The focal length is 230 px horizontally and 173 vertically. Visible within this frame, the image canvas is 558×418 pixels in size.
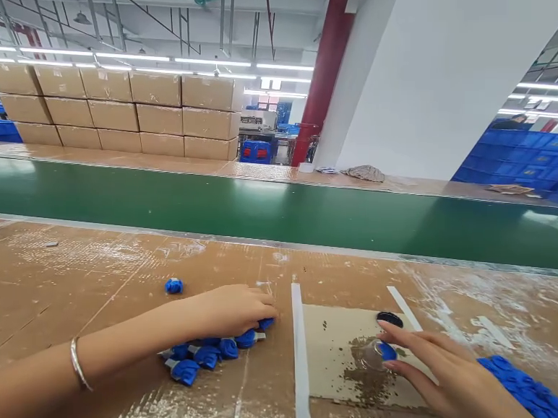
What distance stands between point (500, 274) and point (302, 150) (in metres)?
1.756

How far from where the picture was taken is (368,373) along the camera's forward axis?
0.923 ft

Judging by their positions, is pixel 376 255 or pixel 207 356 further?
pixel 376 255

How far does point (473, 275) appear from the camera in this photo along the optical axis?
533 mm

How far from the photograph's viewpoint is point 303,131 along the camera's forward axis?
6.461ft

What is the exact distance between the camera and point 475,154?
1919 millimetres

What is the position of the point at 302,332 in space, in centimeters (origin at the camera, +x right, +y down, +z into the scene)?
(3.2, 23.0, 32.0)

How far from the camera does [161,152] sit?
155.7cm

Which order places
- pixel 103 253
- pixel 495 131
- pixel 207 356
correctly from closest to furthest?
pixel 207 356 → pixel 103 253 → pixel 495 131

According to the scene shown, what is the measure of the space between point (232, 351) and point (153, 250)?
0.298 m

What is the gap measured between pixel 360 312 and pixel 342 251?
198 mm

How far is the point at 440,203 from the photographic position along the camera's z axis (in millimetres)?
1695

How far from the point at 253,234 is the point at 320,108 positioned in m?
1.410

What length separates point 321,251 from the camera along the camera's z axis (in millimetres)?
539

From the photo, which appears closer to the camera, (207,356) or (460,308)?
(207,356)

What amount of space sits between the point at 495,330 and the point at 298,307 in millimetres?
309

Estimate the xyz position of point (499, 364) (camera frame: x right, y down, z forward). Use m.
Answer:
(0.284, 0.270, 0.325)

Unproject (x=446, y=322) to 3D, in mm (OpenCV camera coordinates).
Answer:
(260, 238, 387)

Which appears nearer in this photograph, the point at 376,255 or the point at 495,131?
the point at 376,255

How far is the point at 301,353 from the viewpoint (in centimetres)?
28.9

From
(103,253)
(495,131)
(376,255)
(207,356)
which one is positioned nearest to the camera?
(207,356)

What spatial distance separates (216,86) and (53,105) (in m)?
1.148

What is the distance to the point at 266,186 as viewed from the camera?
1.934m
